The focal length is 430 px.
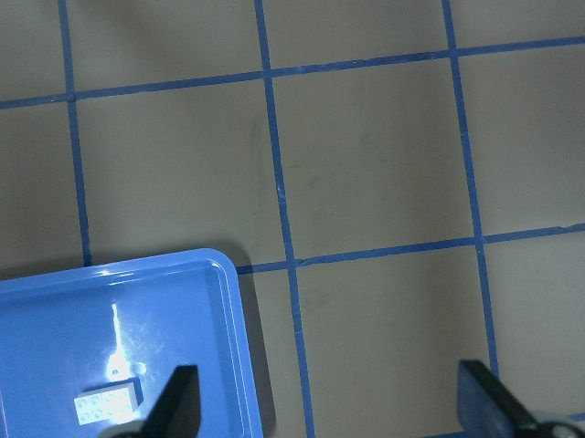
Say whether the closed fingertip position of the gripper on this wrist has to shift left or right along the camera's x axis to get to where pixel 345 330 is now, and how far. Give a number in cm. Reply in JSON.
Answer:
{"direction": "right", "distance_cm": 5.2}

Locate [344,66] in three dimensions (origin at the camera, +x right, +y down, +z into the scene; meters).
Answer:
(0.062, -0.191, 0.529)

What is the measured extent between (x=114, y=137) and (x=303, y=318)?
32.1 cm

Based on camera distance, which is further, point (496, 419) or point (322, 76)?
point (322, 76)

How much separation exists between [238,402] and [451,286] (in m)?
0.298

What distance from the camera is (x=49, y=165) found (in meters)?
0.517

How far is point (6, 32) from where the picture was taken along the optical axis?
0.516 meters

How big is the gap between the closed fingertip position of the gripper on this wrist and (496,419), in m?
0.062

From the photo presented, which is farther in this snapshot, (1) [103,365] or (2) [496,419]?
(1) [103,365]

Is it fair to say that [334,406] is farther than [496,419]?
Yes

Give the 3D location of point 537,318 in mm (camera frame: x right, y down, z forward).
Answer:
(304, 124, 532)

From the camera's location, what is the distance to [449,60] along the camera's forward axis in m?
0.533

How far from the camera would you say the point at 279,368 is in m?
0.520

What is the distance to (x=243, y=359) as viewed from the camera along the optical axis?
49.0 cm

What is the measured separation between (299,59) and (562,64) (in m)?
0.335

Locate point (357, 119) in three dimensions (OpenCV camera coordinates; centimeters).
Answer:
(7.9, -12.4, 52.8)

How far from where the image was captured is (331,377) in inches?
20.57

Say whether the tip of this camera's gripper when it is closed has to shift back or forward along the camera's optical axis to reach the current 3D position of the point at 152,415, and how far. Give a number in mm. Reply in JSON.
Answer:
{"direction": "back", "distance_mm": 47}

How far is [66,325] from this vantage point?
51.4 centimetres

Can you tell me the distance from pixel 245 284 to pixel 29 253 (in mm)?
264

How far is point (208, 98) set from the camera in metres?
0.523

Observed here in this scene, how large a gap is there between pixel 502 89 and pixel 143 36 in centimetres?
45.2

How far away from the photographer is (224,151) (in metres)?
0.523

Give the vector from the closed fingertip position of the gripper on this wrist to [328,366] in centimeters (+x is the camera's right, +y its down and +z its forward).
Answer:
(3.0, 12.4, 36.2)

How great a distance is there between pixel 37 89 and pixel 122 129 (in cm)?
11.4
